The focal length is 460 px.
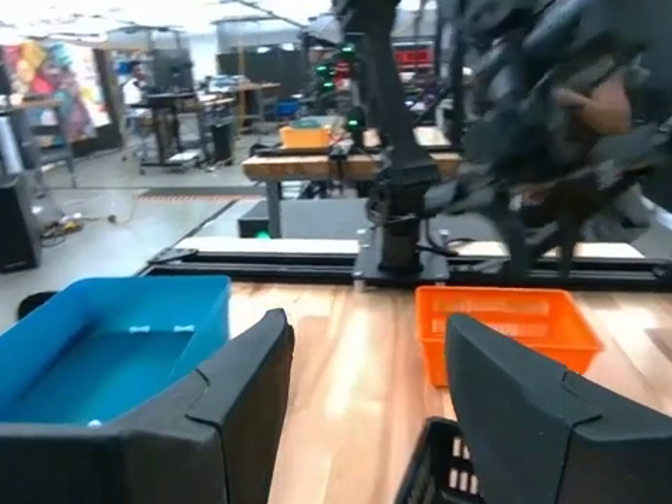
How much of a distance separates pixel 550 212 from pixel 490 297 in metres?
0.145

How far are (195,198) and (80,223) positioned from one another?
3.369 ft

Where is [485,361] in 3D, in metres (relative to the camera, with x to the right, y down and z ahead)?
(0.027, 0.020, 0.083)

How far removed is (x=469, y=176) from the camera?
38.6 cm

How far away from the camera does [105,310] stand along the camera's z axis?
1.771ft

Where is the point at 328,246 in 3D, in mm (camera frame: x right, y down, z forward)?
(-12, -9, 761)

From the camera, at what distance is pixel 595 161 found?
12.94 inches

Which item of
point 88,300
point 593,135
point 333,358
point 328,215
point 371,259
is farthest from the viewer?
point 328,215

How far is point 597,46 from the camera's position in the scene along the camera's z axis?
12.45 inches

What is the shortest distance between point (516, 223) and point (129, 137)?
5.857 meters

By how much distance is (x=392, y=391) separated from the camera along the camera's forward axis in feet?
1.400

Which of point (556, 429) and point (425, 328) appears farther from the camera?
point (425, 328)

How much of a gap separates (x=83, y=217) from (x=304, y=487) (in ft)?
13.848

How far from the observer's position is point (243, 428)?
0.066m

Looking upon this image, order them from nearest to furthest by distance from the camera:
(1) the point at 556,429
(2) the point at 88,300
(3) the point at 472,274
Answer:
(1) the point at 556,429 < (2) the point at 88,300 < (3) the point at 472,274

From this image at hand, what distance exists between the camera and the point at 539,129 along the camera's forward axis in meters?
0.328

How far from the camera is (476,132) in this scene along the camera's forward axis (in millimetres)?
351

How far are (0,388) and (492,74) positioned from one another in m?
0.506

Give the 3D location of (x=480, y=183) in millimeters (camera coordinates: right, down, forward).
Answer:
(118, -56, 377)

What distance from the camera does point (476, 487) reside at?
306 millimetres

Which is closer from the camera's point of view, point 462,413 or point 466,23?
point 462,413

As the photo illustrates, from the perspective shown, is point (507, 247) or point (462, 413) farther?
point (507, 247)

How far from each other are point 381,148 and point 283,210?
43.57 inches
